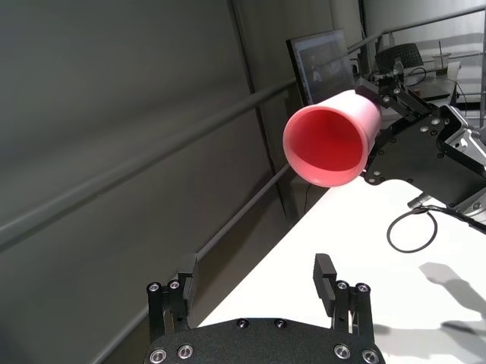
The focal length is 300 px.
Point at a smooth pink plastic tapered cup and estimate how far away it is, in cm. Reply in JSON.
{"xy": [332, 139], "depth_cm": 27.4}
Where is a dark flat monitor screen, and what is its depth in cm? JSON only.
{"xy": [322, 64], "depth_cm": 116.6}
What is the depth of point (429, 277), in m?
0.46
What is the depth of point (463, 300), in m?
0.41
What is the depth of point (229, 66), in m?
1.30
